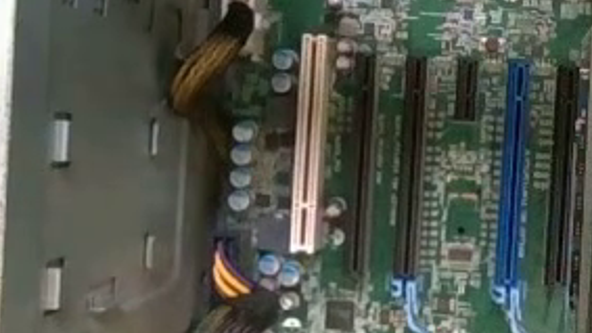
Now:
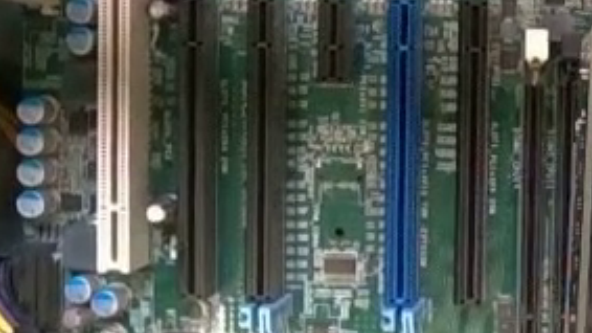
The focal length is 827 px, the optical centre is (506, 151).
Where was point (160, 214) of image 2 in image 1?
[336, 212]
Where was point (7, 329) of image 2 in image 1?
[242, 289]
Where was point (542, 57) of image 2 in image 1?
out of view
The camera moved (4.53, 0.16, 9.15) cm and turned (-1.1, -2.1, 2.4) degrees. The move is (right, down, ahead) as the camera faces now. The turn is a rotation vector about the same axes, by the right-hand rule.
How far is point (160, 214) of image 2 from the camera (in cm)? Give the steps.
Same point in image 1: (336, 212)
Lens distortion: small
Corrected for the turn = (336, 212) rotated by (1.1, 2.1, -2.4) degrees = (370, 202)
Disparity in x = 370 − 160 = 210 px
Pixels from centre = 370 − 506 = -136 px
Depth = (focal length × move right − pixels from centre × move ahead) / disparity = (827 × 4.53 − (-136) × 9.15) / 210 = (3746.31 − (-1244.4)) / 210 = 4990.71 / 210 = 23.8 cm
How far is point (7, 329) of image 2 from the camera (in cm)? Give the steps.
Same point in image 1: (242, 289)
Lens distortion: too large to triangulate
Depth by eye ≈ 20.8 cm
